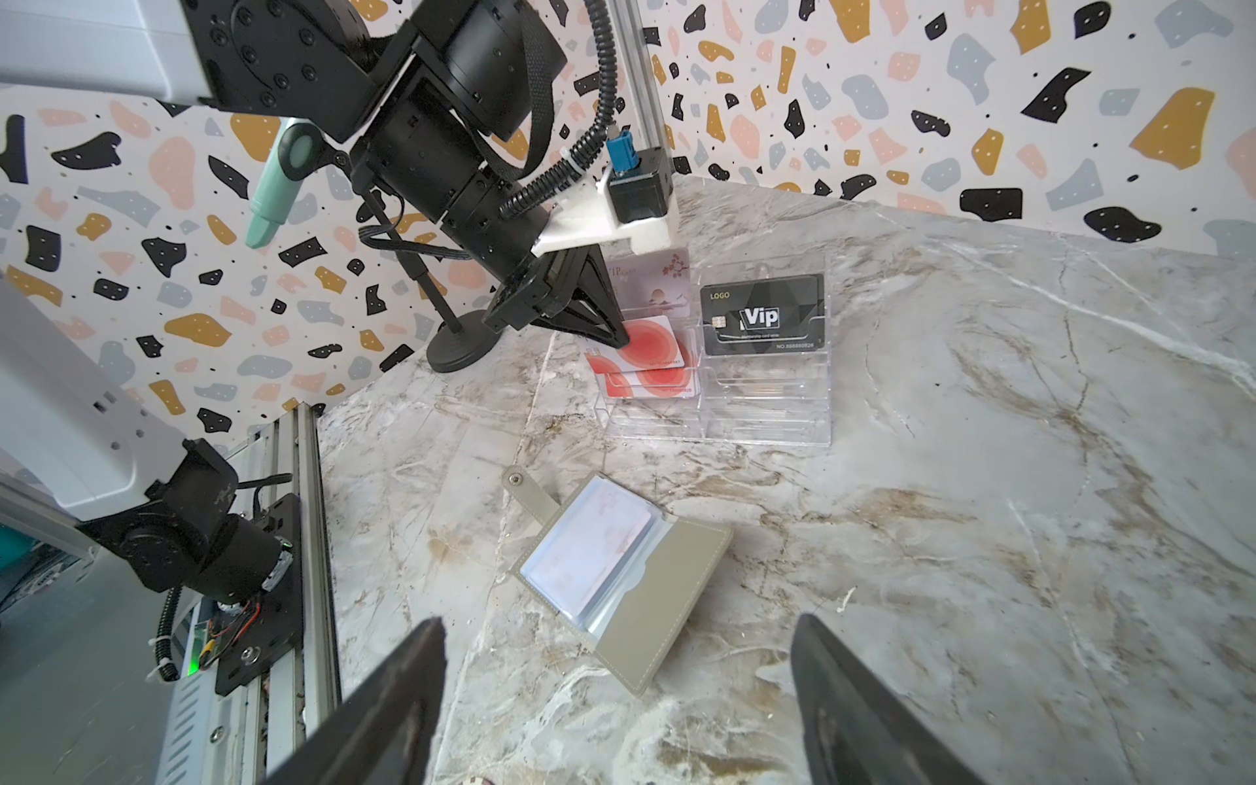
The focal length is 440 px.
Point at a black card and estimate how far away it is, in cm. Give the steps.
Position in the image: (761, 317)
Endpoints: (703, 324), (824, 311)
Span in pixels = √((824 − 703)² + (324 − 311)²) = 122 px
Actual span ≈ 8.6 cm
Distance from the camera = focal length × actual span ÷ span in pixels = 440 × 8.6 ÷ 122 = 31.0 cm
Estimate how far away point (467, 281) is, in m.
0.746
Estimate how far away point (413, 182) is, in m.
0.257
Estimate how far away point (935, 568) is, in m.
0.261
